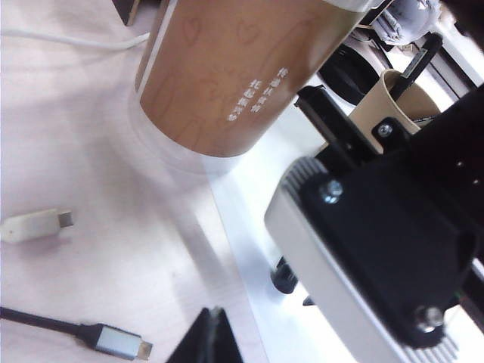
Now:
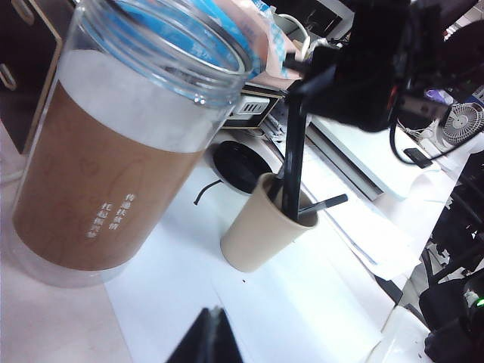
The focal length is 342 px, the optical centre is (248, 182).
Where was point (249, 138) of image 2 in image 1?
[356, 42]
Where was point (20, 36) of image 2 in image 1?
out of view
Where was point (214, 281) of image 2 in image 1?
hidden
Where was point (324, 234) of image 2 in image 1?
hidden
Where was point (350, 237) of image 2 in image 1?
hidden
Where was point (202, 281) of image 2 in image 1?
hidden
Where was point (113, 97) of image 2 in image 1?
out of view
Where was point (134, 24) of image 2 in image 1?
out of view
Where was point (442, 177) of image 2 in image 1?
out of view
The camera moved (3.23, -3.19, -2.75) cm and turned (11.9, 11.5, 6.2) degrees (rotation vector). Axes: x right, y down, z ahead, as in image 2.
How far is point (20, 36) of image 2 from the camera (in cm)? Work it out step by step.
In image 1: out of view, so can't triangulate
Estimated depth: about 29.1 cm
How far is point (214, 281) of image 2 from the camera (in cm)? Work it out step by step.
In image 1: hidden, so can't triangulate
Estimated depth: about 34.0 cm
